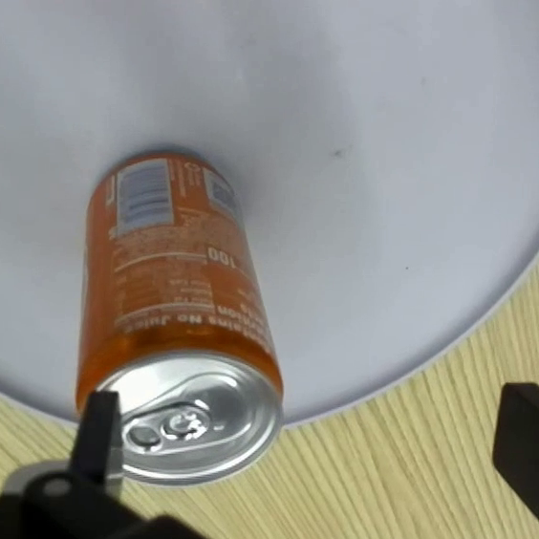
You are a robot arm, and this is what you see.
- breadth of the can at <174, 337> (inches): 2.0
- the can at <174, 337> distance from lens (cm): 17.1
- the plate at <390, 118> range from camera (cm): 24.7
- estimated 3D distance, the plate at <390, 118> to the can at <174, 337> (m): 0.133
